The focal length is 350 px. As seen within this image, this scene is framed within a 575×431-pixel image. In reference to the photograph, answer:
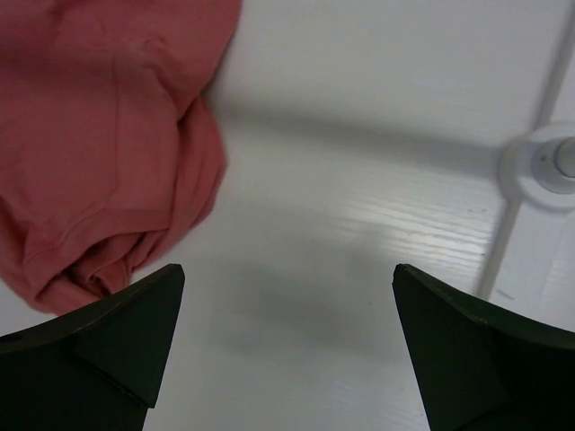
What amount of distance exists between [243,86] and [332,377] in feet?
0.793

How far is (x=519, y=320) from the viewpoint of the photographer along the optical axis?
0.281ft

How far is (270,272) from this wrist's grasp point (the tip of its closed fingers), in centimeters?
13.2

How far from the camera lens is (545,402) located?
6.1cm

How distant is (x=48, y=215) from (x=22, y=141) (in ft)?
0.190

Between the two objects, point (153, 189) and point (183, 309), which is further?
point (183, 309)

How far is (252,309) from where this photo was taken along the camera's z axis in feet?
0.915

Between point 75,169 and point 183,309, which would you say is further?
point 183,309

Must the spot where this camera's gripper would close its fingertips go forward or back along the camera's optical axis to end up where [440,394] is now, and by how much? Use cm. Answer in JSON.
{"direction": "back", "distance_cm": 4.6}

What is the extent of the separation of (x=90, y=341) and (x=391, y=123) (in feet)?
0.802

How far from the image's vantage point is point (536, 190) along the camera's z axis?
0.222 meters

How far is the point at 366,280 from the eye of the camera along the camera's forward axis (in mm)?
263

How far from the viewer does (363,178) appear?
269mm

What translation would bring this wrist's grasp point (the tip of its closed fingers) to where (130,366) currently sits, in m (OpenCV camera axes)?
(-0.044, 0.020, -0.049)

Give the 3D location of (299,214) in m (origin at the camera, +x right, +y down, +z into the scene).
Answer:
(0.004, -0.004, 0.277)

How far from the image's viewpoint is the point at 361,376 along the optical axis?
258mm

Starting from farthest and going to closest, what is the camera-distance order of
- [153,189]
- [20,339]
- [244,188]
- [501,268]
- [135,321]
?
1. [244,188]
2. [153,189]
3. [501,268]
4. [135,321]
5. [20,339]

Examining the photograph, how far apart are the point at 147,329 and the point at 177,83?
19.8 cm

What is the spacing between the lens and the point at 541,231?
226mm

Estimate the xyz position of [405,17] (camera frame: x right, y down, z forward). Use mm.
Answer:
(86, -156, 270)

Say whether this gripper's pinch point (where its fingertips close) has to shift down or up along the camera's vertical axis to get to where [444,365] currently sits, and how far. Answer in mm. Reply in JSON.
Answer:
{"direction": "down", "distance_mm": 20}

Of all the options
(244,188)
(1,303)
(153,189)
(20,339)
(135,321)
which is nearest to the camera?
(20,339)

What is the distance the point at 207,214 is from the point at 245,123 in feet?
0.266

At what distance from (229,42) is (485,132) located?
21.7 cm

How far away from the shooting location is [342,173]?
0.893 ft

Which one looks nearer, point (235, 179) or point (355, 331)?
point (355, 331)

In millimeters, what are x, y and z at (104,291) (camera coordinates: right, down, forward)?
(-151, 57, 279)
